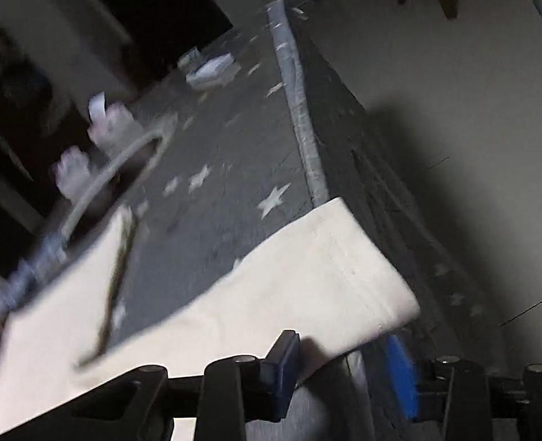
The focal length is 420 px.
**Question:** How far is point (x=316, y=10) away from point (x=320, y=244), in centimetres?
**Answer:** Around 412.4 cm.

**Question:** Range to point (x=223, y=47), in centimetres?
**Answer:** Around 88.2 cm.

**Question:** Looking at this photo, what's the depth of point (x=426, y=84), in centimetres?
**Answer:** 160.0 cm from the camera.

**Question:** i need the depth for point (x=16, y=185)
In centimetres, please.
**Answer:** 436.4 cm.

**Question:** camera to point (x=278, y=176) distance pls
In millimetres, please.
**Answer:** About 294 mm.

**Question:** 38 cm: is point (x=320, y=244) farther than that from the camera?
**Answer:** no

